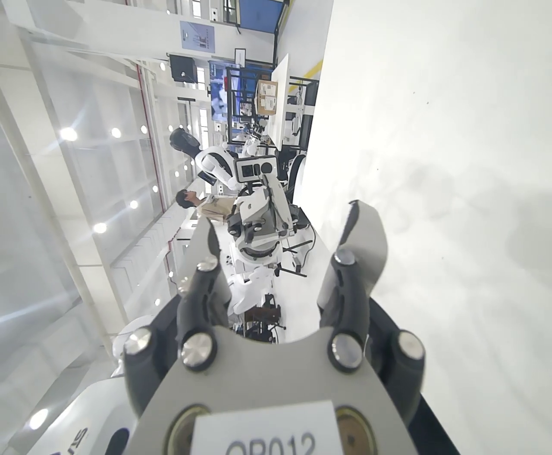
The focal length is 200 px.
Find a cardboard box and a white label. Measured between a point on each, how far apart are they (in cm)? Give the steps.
Cardboard box: at (267, 89), depth ≈ 153.8 cm
White label: at (305, 428), depth ≈ 4.3 cm
Difference in the image plane ≈ 107.9 cm
Depth difference = 153.8 − 4.3 = 149.5 cm
Total distance = √(difference in the image plane² + depth difference²) = √(107.9² + 149.5²) = 184.4 cm
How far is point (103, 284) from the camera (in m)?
4.448
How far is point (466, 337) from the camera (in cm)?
16.3
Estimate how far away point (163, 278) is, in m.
5.815
